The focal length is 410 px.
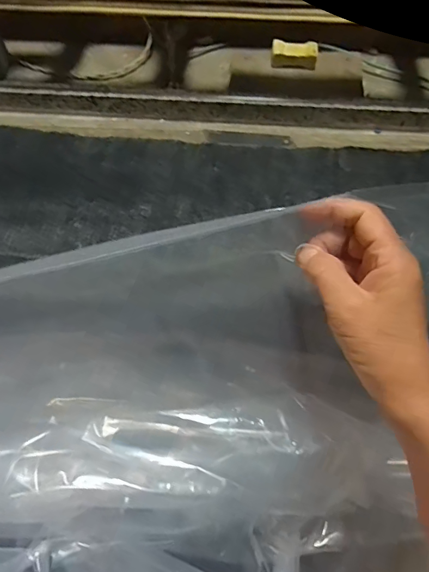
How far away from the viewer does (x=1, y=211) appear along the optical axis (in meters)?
0.416

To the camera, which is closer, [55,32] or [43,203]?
[43,203]

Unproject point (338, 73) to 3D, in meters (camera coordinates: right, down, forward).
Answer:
(0.137, -0.236, 0.457)

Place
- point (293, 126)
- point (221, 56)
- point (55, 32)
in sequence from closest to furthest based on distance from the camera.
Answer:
point (293, 126) < point (221, 56) < point (55, 32)

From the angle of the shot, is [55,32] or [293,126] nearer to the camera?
[293,126]

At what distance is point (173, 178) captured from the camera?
1.386 ft

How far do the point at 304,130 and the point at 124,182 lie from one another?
0.202 meters

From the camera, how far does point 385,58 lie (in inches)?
19.28

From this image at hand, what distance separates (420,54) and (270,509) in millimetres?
531

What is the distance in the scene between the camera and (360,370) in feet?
0.863

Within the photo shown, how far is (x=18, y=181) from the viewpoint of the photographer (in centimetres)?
42.4

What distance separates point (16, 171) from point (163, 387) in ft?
0.932

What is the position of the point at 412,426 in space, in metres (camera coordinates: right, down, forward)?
(0.118, 0.084, 0.246)

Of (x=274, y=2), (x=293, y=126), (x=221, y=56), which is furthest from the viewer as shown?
(x=221, y=56)

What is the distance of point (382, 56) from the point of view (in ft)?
1.607

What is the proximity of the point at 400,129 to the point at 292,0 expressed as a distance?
179 mm

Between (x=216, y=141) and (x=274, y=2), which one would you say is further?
(x=216, y=141)

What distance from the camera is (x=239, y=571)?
1.116 feet

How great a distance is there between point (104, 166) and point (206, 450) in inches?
12.05

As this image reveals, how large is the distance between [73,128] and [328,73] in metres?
0.290

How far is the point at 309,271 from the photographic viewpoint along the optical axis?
0.922 ft

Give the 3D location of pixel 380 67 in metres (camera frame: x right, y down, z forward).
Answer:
(0.196, -0.257, 0.486)

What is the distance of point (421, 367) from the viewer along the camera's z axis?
0.243 m
